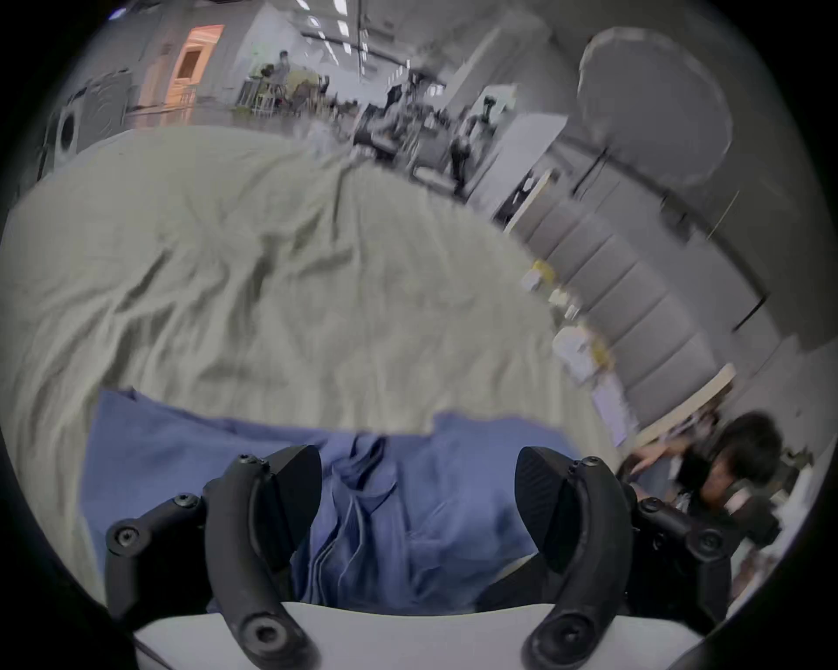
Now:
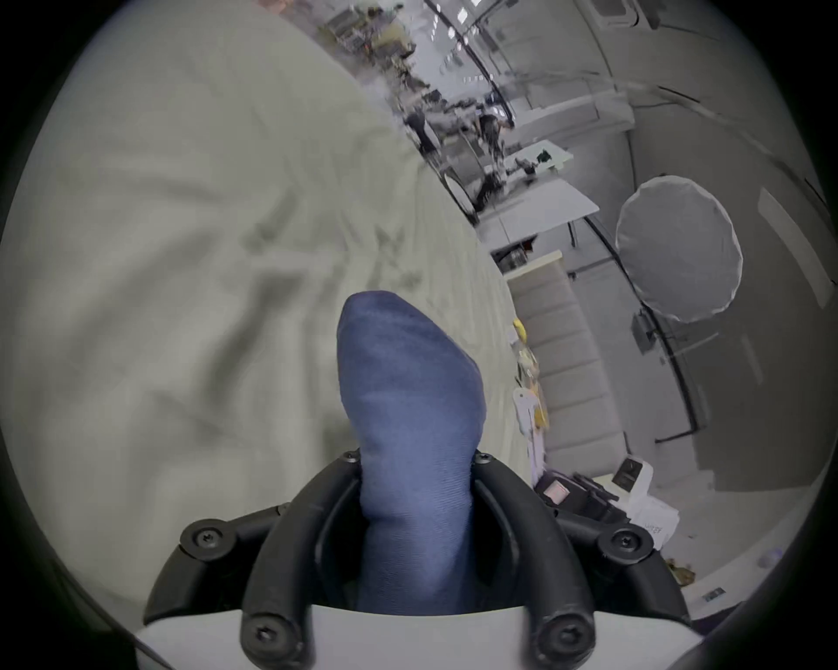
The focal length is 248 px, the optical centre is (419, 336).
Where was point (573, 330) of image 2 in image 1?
[594, 243]
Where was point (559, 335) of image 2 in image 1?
[582, 253]
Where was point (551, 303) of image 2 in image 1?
[562, 225]
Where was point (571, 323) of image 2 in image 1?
[590, 237]
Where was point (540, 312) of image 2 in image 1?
[554, 237]
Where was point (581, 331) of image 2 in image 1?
[604, 241]
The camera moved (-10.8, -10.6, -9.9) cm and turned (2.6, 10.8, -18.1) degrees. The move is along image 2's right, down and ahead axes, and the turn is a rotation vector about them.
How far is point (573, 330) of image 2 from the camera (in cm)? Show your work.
Match in image 1: (594, 243)
Lens distortion: too large to triangulate
Depth by eye ≈ 111.6 cm
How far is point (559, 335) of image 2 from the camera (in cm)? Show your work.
Match in image 1: (582, 253)
Lens distortion: too large to triangulate
Depth by eye ≈ 115.4 cm
